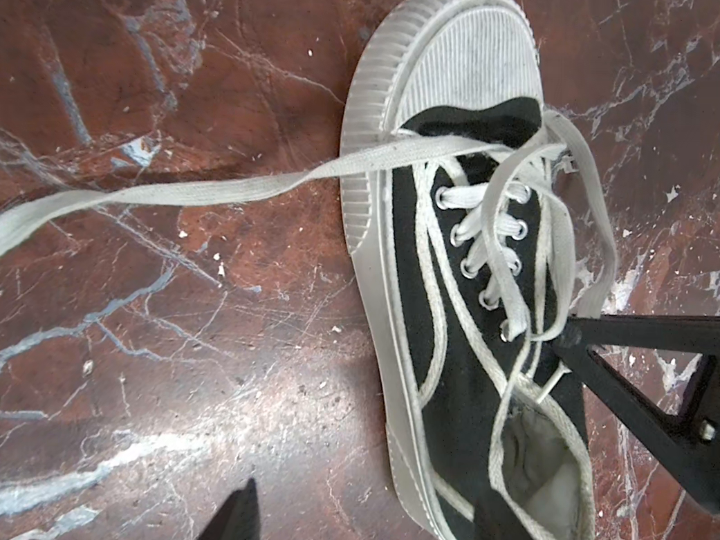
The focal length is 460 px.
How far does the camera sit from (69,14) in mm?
158

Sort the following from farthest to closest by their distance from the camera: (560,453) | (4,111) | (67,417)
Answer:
1. (560,453)
2. (67,417)
3. (4,111)

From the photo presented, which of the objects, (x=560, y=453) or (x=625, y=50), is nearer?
(x=560, y=453)

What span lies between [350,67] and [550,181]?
0.102 meters

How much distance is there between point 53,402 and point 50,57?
0.116 meters

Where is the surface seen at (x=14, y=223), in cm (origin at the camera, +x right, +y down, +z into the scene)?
(-11.9, -1.5, 16.2)

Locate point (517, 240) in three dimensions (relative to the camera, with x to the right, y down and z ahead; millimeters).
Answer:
(69, -13, 204)

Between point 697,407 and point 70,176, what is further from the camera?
point 697,407

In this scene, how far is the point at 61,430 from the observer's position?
18.1cm

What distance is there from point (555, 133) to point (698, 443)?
13.2 cm

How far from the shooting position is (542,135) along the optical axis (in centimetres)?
20.4

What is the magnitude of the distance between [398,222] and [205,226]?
0.256ft

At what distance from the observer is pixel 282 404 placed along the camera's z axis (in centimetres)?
21.9

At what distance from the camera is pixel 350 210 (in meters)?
0.199

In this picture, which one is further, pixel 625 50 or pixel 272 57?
pixel 625 50

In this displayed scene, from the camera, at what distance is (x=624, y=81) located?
279 mm

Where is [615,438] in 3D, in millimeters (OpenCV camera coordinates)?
(183, 112, 337)

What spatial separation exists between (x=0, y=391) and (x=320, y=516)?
149 mm

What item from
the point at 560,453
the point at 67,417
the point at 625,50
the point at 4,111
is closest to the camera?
the point at 4,111

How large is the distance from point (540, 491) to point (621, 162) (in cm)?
19.3

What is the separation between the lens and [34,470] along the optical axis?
0.180m

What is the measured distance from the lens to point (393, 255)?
18.8 cm

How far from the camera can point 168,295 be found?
18.8 centimetres
